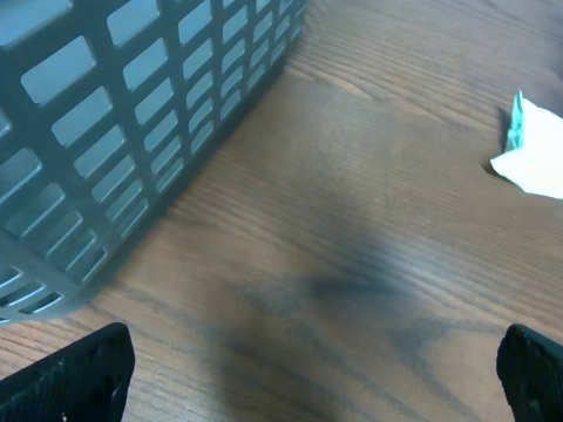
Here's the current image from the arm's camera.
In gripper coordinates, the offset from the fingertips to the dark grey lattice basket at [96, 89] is 87 millimetres left, 49 millimetres up and 88 millimetres forward.
